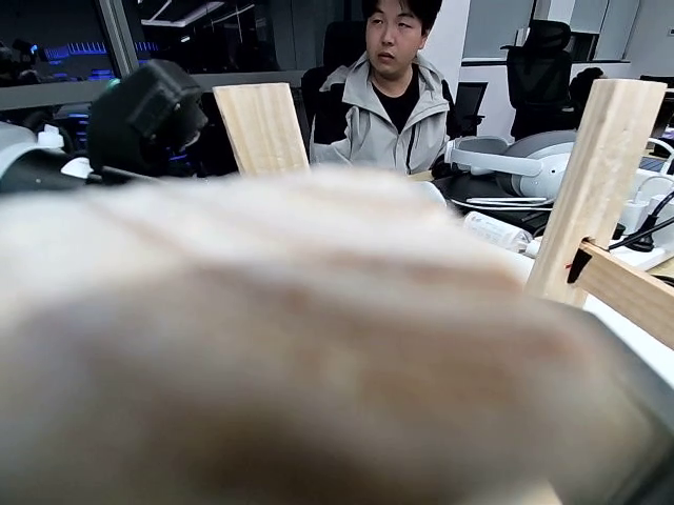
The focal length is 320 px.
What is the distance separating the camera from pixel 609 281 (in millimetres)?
181

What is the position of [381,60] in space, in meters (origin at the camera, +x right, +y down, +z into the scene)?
(0.125, -0.587, 0.889)

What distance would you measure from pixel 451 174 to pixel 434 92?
1.396 feet

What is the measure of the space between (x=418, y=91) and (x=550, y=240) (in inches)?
37.18

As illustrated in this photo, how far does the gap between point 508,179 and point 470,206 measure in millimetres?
94

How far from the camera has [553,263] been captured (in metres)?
0.202

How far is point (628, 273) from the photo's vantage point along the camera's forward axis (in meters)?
0.171

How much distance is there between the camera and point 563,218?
7.49 inches

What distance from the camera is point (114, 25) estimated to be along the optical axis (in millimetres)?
1116

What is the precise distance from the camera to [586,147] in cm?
17.2

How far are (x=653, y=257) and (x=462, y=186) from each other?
0.313 m

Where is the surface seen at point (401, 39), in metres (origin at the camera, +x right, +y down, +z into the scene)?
(0.173, -0.619, 0.852)

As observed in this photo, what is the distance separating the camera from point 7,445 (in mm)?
96

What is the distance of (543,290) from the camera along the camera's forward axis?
0.688 ft

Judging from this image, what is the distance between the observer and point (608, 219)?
0.611ft

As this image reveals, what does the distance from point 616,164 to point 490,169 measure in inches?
18.91

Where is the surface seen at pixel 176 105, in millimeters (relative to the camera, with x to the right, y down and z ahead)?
(-108, -112, 217)
